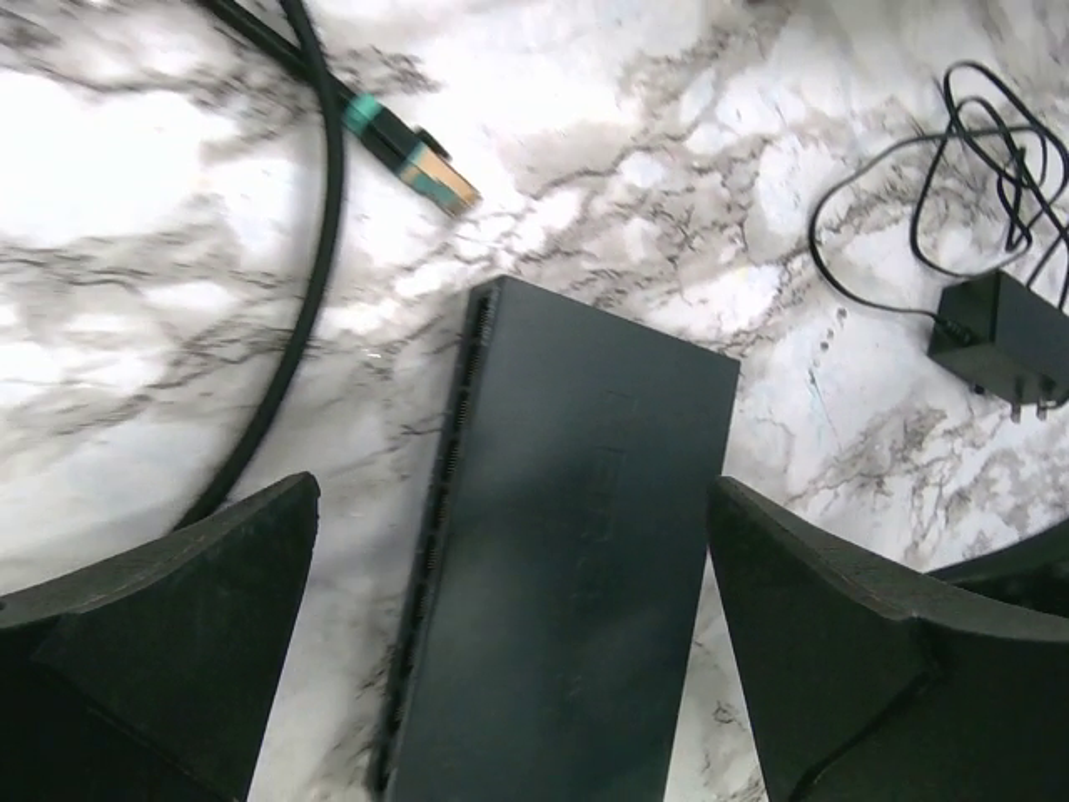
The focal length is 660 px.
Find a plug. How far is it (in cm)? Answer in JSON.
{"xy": [410, 151], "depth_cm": 18.9}
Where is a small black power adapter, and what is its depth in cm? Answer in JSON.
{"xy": [999, 341], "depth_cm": 31.1}
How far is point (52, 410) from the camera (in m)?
0.16
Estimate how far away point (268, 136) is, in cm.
18.1
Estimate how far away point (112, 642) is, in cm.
7.8
